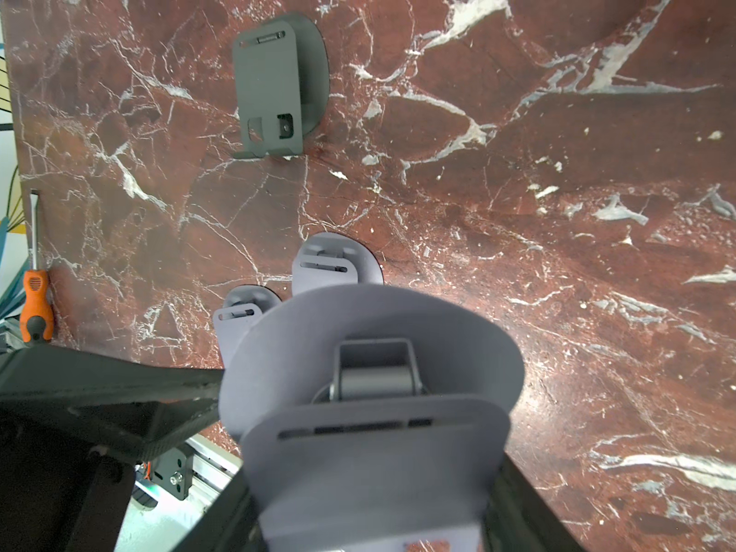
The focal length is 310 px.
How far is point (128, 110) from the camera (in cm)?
31.2
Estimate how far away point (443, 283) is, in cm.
22.3
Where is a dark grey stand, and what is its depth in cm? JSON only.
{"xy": [275, 87], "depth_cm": 22.4}
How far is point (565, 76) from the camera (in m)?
0.18
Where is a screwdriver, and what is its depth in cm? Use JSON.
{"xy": [35, 306], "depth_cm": 41.7}
